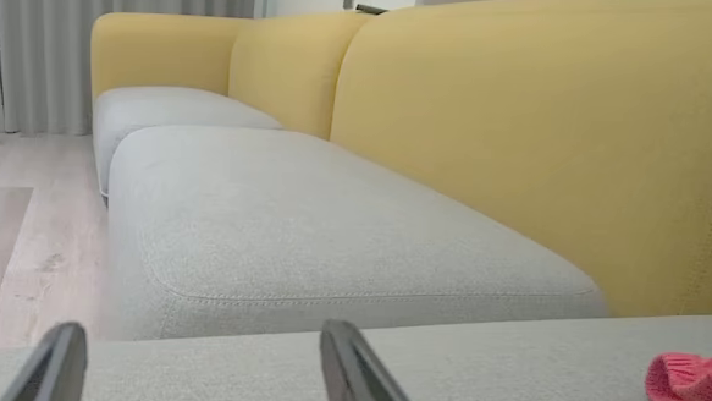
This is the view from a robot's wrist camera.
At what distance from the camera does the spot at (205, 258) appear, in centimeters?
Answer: 63.0 centimeters from the camera.
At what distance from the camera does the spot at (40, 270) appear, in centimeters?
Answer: 134.2 centimeters from the camera.
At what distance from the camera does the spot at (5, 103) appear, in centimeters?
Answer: 311.0 centimeters from the camera.
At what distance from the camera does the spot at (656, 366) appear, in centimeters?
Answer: 38.8 centimeters from the camera.
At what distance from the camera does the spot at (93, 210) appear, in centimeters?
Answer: 188.8 centimeters from the camera.
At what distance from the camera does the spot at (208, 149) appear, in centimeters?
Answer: 117.6 centimeters from the camera.
